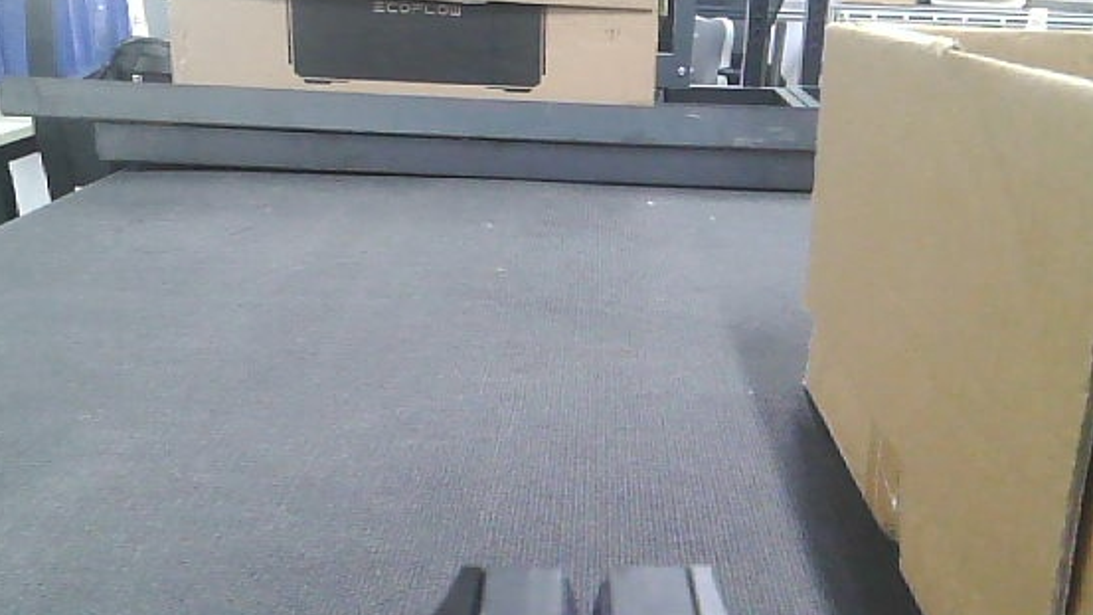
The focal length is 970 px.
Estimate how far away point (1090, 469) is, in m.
0.23
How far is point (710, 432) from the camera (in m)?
0.49
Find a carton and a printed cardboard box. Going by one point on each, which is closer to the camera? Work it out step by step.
Carton: pixel (985, 356), depth ~ 28.5 cm
Printed cardboard box: pixel (414, 8), depth ~ 101.8 cm
Depths: 28.5 < 101.8
Answer: carton
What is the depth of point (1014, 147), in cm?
26.2
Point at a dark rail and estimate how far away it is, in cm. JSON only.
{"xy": [414, 127], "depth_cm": 99.9}
